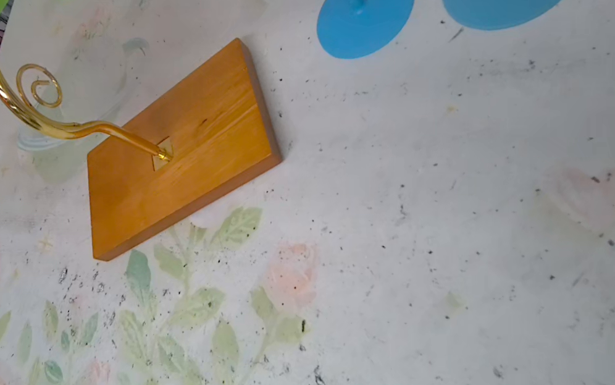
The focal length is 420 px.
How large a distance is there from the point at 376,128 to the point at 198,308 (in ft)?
0.633

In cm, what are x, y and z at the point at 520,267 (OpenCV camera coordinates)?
(11.2, 3.8, 25.7)

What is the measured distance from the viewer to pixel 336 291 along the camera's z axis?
0.961 ft

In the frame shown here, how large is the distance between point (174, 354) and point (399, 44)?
0.944 feet

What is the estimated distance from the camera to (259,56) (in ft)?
1.243

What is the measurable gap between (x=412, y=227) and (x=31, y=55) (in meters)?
0.636

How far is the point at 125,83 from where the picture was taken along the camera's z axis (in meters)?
0.461

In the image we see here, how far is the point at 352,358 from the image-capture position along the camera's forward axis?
0.910 feet

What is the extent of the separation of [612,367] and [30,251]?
21.15 inches

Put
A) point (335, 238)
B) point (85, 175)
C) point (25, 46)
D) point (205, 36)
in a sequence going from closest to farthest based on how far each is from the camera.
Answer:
point (335, 238), point (205, 36), point (85, 175), point (25, 46)

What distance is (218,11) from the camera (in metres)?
0.420

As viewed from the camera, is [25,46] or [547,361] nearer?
[547,361]

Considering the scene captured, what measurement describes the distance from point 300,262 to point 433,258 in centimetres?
8.8

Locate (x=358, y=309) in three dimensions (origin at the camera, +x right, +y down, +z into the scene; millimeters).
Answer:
(30, 72, 284)

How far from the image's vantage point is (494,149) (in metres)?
0.278

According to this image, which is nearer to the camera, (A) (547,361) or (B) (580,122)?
(A) (547,361)

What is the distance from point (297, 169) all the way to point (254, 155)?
0.036 metres

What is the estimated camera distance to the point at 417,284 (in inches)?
10.80

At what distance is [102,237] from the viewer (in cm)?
37.9

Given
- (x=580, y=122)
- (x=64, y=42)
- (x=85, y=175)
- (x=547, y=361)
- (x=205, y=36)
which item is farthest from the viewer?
(x=64, y=42)

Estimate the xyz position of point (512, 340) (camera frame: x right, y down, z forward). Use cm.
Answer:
(10.5, 7.4, 24.9)

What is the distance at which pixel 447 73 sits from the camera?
11.90 inches
